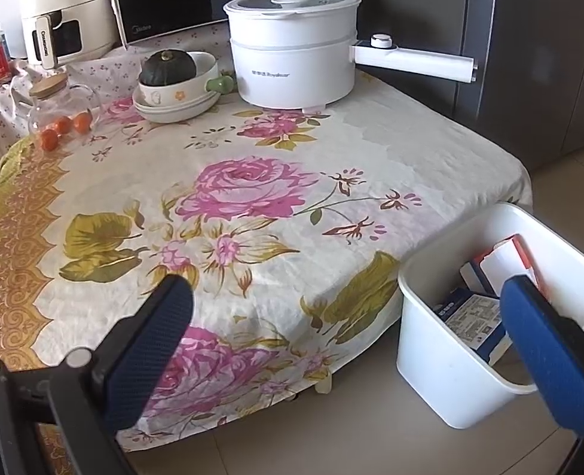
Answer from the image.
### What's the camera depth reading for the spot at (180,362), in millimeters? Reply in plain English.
The camera is 318 mm from the spot at (180,362).

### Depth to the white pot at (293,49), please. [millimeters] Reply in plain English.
Maybe 500 mm.

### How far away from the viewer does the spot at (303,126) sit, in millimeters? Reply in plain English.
559 mm or so.

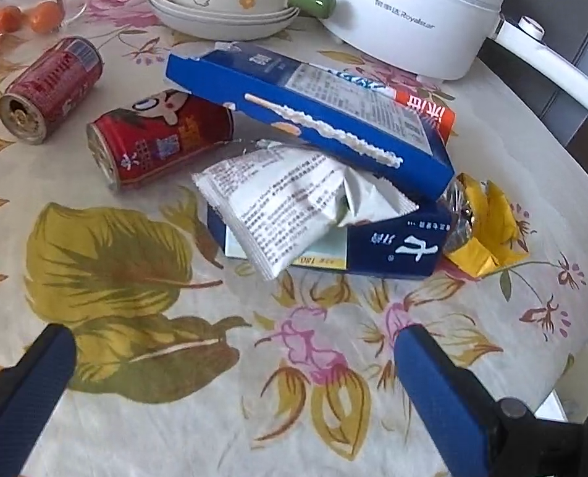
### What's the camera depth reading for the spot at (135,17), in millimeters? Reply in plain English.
The camera is 357 mm from the spot at (135,17).

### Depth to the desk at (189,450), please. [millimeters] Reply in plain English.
Maybe 159 mm.

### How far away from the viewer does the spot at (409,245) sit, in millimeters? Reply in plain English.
211 mm or so.

